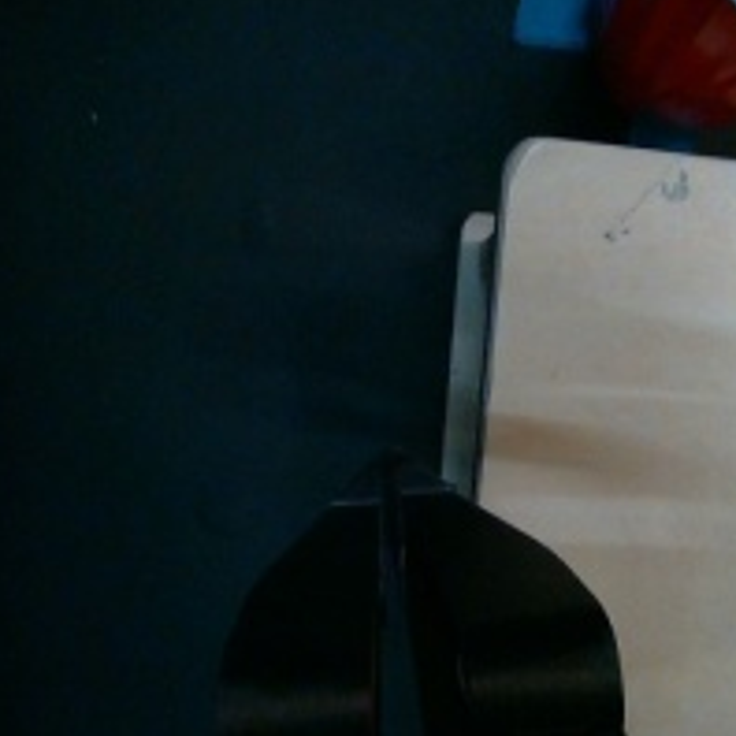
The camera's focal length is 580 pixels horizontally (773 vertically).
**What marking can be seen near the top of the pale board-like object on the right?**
There is a small dark scribble with a thin line trailing down to some dots.

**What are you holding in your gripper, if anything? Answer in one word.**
Nothing

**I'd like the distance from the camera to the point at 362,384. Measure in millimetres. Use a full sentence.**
The distance between the lens and the point at 362,384 is 248 millimetres.

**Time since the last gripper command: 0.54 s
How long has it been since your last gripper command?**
0.54 seconds

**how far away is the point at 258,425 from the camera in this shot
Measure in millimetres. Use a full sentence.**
The photo places the point at 258,425 at a depth of 251 millimetres.

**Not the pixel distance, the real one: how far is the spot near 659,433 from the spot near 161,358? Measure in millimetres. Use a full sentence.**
The distance separating the spot near 659,433 and the spot near 161,358 is roughly 197 millimetres.

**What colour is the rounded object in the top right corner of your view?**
The rounded object in the top right corner is red.

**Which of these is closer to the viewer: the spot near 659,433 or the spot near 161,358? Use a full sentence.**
Checking the spot near 659,433 against the spot near 161,358, the one with less depth is the spot near 659,433.

